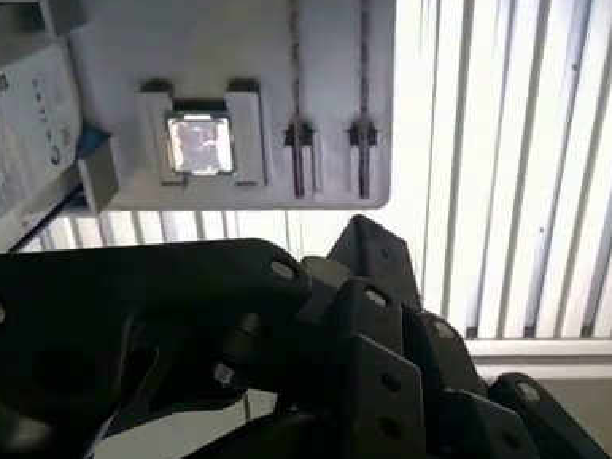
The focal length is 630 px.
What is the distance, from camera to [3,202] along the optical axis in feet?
0.93

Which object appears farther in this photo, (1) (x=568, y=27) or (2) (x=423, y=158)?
(2) (x=423, y=158)

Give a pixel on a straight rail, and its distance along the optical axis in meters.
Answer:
(603,358), 0.427 meters

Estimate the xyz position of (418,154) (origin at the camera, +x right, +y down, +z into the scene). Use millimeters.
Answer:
(66, -43, 367)

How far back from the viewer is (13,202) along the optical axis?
29.0 centimetres

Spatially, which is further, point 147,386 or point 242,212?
point 242,212

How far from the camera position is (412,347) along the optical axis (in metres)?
0.12

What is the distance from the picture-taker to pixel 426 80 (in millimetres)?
348

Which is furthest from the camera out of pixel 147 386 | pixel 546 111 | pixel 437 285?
pixel 437 285

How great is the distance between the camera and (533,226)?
1.254ft

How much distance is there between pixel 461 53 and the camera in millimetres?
339

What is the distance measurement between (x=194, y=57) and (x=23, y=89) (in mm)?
87

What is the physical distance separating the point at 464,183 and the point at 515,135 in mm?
40

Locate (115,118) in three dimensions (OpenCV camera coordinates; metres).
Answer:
(-0.105, -0.061, 0.361)

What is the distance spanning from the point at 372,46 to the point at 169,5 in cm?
10.6

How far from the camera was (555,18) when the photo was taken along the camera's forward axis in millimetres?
328

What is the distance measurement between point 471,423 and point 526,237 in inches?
12.51

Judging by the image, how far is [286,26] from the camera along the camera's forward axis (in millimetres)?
330
